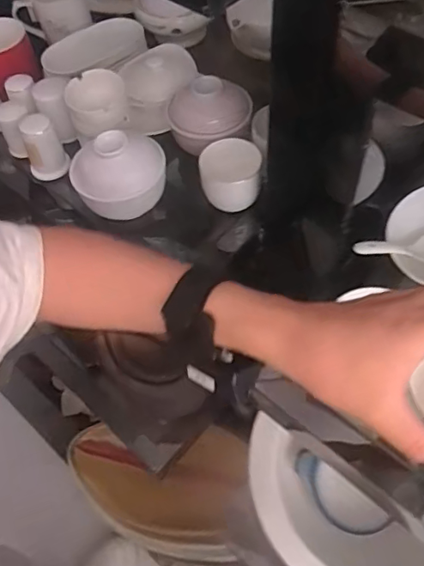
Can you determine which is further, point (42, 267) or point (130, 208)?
point (130, 208)

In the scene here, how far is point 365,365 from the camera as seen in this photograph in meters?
0.303

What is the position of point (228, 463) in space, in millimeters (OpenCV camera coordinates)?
(37, 359, 1144)

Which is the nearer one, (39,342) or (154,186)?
(154,186)

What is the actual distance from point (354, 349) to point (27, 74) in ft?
1.976

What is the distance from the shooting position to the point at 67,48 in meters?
0.759

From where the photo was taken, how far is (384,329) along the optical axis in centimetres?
29.9

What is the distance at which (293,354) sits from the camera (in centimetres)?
32.0

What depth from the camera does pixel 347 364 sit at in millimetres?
307

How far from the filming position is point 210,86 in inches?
24.30

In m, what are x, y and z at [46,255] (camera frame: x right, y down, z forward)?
(-0.116, -0.022, 0.385)

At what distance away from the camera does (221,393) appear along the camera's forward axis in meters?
0.830

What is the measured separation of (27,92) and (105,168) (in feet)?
0.697

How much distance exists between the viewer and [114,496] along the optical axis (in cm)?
119.8

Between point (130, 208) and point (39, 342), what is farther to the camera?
point (39, 342)

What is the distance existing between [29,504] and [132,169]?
1077 millimetres

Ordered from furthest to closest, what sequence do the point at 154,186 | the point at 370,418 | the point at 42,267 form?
the point at 154,186 → the point at 42,267 → the point at 370,418

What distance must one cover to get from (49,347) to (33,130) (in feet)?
1.368

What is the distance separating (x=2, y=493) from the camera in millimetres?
1402

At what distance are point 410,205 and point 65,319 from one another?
1.254 ft

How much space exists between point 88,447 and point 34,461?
288 mm

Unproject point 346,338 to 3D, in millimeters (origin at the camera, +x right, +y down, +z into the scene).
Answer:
(77, 30, 306)

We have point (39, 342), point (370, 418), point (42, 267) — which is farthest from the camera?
point (39, 342)
